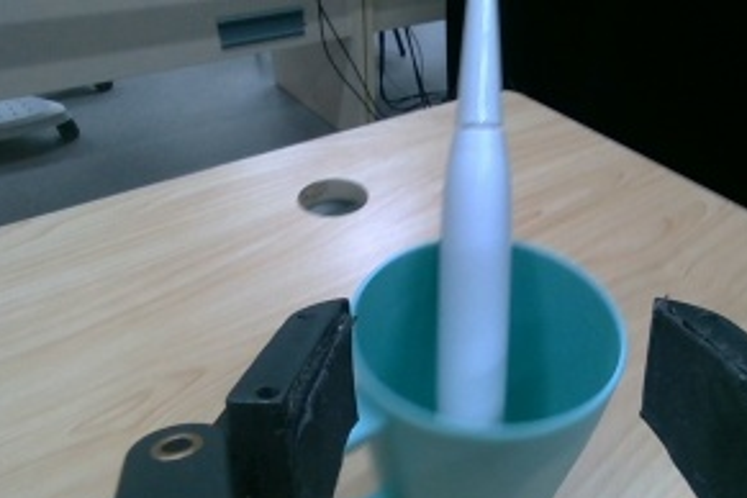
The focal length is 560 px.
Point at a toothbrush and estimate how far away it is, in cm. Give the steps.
Location: (476, 281)
Edges: (445, 213), (509, 213)
Size in pixels = 509 - 445 = 64 px
Physical size ~ 2.0 cm
Distance = focal length * physical size / size in pixels = 560 * 2.0 / 64 = 17.5 cm
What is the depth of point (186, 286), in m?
0.320
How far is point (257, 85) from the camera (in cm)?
183.6
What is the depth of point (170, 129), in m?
1.588
